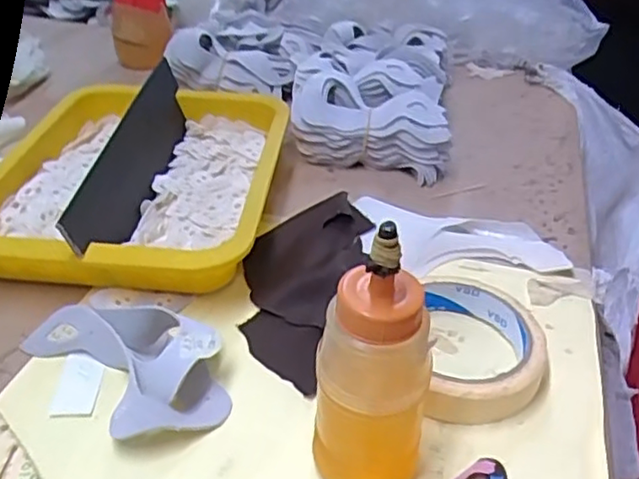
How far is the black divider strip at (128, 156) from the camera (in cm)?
48.2
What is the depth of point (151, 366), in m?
0.34
